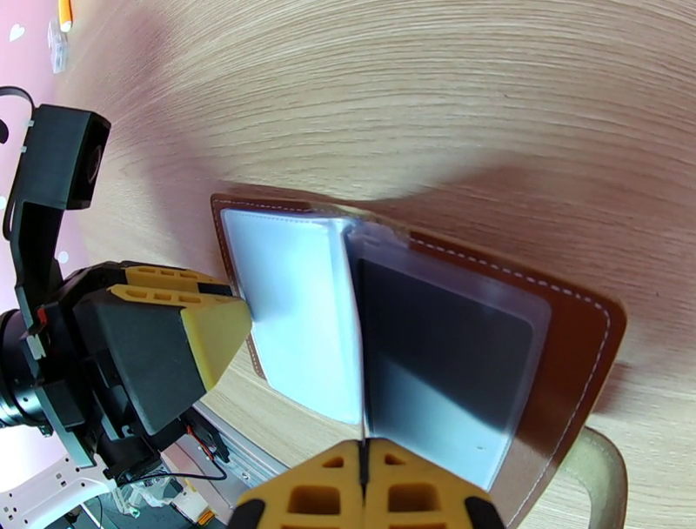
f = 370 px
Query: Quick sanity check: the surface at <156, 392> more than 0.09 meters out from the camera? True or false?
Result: True.
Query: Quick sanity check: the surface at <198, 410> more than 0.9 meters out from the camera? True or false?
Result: False.
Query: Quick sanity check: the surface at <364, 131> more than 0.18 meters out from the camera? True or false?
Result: False.
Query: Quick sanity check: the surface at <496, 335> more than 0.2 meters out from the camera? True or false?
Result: False.
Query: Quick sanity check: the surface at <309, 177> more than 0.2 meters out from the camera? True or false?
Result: False.
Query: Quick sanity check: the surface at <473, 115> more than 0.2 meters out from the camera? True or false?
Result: False.
